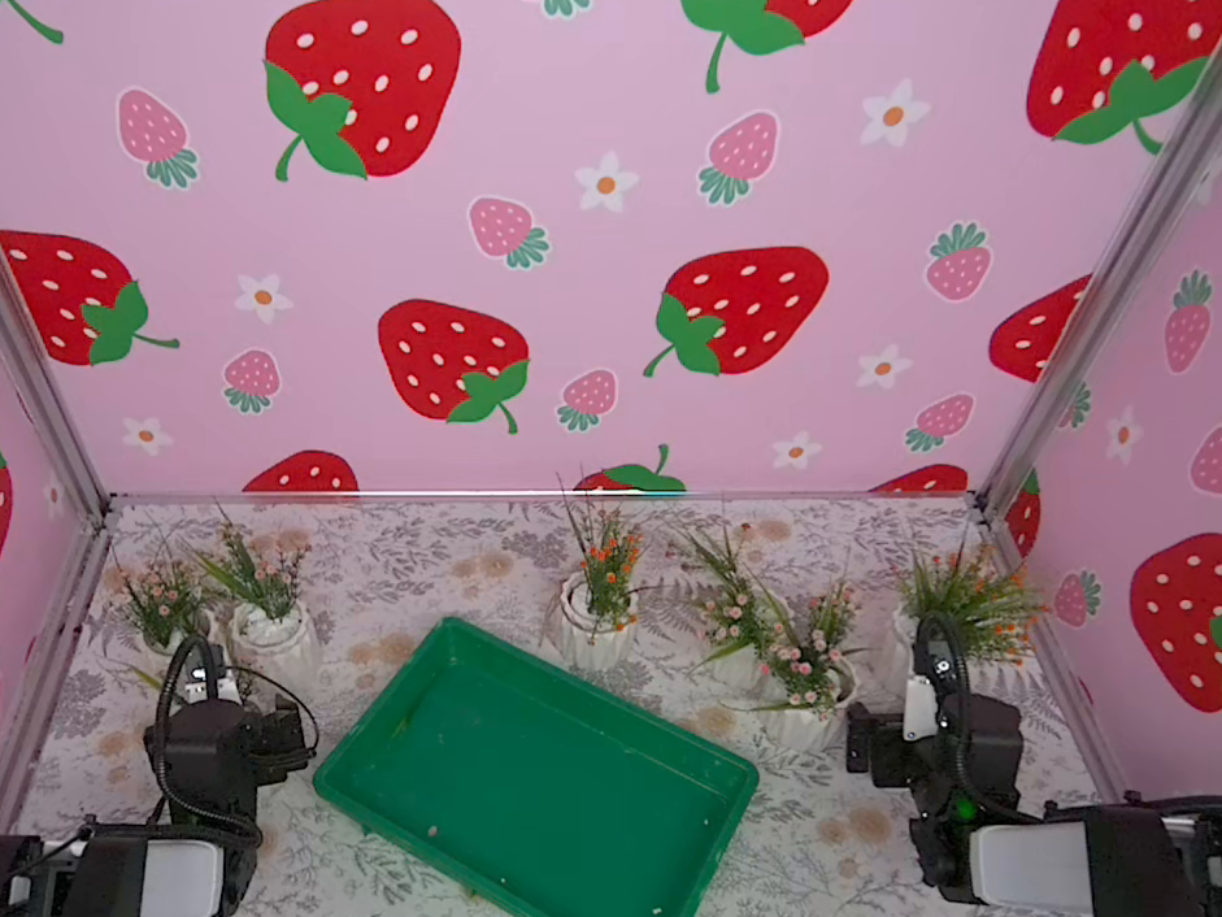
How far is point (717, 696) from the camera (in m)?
1.047
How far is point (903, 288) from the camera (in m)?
1.053
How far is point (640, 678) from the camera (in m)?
1.062
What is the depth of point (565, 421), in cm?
118.6
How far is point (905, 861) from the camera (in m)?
0.927
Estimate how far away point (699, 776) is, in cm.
96.8
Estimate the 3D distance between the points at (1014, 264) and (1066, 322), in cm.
10.9
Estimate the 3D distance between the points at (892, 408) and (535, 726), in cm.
60.1
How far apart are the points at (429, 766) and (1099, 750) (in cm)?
74.9
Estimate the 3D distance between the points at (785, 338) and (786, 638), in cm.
35.9
